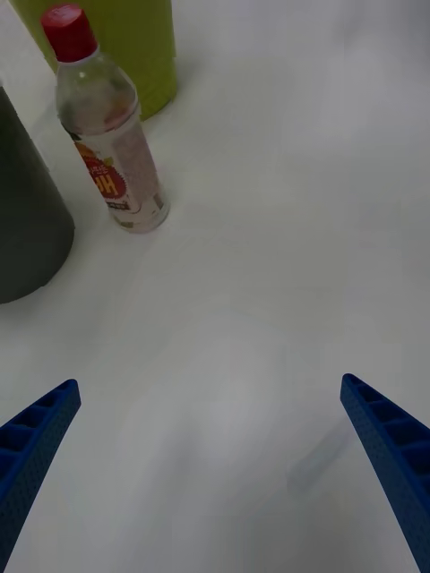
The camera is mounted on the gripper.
camera-to-spot at (x=319, y=68) distance:
49.7 cm.
the green bin at (x=125, y=45) camera distance:
39.1 cm.
more distant of the spot at (x=246, y=195) / the gray bin at (x=25, y=219):
The spot at (x=246, y=195).
the plastic bottle at (x=107, y=130) camera range:
28.1 cm.
camera distance difference the spot at (x=359, y=106) vs the spot at (x=141, y=543):
17.6 cm.
the spot at (x=266, y=456) distance from lens:
30.0 cm.
the spot at (x=210, y=508) depth:
28.8 cm.
